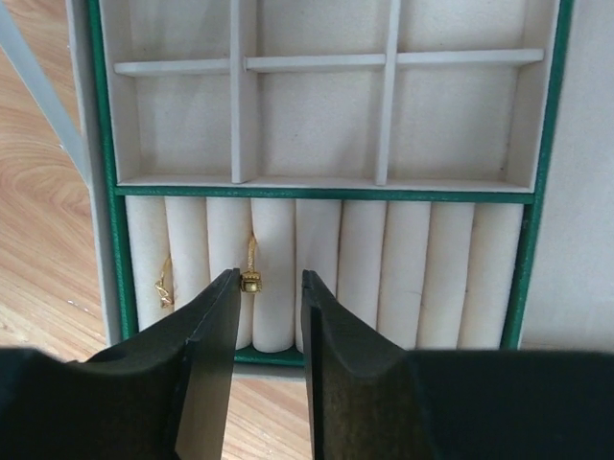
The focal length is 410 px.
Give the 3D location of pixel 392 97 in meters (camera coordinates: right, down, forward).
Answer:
(0.027, -0.043, 0.134)

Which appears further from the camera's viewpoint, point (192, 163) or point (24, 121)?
point (24, 121)

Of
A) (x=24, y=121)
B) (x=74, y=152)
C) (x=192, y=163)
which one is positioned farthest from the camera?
(x=24, y=121)

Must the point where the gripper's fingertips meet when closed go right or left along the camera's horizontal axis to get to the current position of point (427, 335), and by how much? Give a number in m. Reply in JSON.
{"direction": "right", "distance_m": 0.058}

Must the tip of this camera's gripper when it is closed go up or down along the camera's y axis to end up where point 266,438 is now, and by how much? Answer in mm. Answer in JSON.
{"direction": "down", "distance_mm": 103}

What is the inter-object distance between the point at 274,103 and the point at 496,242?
0.301 ft

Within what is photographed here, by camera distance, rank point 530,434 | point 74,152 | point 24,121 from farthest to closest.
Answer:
1. point 24,121
2. point 74,152
3. point 530,434

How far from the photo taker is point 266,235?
0.151 metres

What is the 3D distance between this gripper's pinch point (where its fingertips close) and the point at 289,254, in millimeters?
13

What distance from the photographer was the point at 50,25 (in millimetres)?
190

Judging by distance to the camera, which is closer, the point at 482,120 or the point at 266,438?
the point at 482,120

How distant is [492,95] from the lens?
14.4 centimetres

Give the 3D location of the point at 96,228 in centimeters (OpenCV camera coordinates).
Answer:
(-7.7, -0.1, 14.7)

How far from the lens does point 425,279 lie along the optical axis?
0.152 m

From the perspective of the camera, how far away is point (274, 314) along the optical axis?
0.522 feet

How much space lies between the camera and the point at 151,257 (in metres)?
0.157

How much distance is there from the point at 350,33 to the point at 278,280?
0.091 metres

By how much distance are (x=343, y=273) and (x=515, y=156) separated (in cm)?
7.1

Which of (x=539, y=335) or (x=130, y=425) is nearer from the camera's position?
(x=130, y=425)

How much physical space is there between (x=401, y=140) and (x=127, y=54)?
0.102m

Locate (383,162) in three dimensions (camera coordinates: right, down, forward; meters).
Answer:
(0.025, -0.022, 0.137)

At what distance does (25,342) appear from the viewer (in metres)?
0.237

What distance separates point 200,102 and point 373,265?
8.9cm

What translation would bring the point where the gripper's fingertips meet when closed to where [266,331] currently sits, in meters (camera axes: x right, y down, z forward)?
(-0.002, 0.021, 0.012)

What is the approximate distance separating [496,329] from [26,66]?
0.174 meters

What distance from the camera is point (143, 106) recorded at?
15.5cm

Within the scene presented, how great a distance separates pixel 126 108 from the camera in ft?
0.487
